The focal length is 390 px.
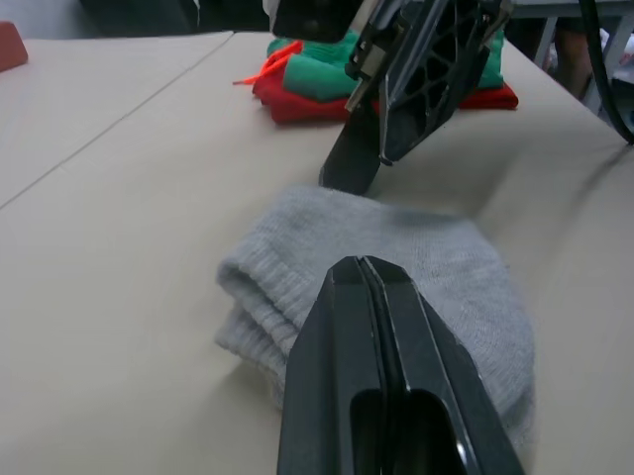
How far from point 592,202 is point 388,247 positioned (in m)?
0.147

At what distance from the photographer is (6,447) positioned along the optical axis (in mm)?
113

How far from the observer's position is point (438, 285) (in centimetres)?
12.0

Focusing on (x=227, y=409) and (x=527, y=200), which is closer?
(x=227, y=409)

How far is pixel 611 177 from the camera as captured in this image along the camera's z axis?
0.749ft

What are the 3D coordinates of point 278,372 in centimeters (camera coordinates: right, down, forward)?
(-1.0, 3.6, 10.5)

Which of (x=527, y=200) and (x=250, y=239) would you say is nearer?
(x=250, y=239)

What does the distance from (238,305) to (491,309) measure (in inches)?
2.97

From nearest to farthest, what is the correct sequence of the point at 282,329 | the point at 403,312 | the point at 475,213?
the point at 403,312 → the point at 282,329 → the point at 475,213

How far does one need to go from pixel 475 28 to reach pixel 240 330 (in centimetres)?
13.8

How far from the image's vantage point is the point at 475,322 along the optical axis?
0.108 metres

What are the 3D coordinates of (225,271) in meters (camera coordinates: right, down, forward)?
(-0.027, 0.010, 0.114)

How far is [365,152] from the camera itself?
0.201m

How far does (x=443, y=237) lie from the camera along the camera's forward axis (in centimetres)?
13.8

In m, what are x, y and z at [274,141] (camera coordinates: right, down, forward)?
(-0.031, -0.070, 0.281)

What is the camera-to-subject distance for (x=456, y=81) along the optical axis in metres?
0.147

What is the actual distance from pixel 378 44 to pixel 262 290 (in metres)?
0.125

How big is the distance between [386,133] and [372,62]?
54 mm

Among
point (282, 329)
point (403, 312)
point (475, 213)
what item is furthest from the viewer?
point (475, 213)

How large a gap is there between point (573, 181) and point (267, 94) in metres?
0.232

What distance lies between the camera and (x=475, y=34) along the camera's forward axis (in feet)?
0.476

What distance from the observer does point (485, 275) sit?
4.92 inches
